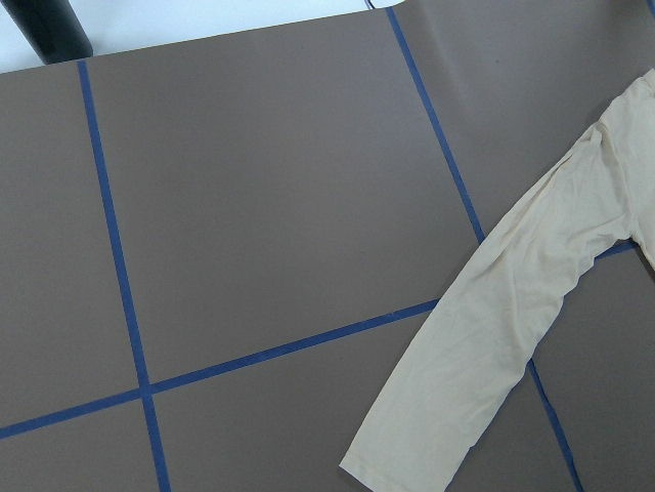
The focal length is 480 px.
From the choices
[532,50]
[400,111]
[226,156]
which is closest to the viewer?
[226,156]

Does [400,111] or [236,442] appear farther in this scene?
[400,111]

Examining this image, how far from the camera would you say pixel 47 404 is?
0.461m

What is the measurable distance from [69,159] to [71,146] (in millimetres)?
17

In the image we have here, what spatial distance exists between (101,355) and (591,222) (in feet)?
1.894

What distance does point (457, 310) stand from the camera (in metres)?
0.530

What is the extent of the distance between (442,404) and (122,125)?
0.475m

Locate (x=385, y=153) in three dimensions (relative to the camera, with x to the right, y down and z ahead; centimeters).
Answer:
(7.0, -11.6, 58.0)

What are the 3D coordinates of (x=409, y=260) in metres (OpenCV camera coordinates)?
(0.094, 0.014, 0.544)

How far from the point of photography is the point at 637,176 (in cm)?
61.0

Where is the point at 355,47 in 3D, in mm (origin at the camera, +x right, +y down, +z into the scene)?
(36, -262, 620)

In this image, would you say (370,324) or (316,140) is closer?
(370,324)

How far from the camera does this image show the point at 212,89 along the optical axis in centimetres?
57.9

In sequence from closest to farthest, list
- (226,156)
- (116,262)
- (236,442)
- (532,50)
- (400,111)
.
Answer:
(236,442) → (116,262) → (226,156) → (400,111) → (532,50)

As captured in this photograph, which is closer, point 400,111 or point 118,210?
point 118,210

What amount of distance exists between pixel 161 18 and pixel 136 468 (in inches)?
23.91

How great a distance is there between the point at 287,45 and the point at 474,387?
46.9cm

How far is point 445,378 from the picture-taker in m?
0.508

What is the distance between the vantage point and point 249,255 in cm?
52.5

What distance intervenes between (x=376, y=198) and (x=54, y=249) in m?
0.356

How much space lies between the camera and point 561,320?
0.546 meters

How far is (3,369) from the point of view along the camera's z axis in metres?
0.465

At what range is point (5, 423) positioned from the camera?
0.452 metres
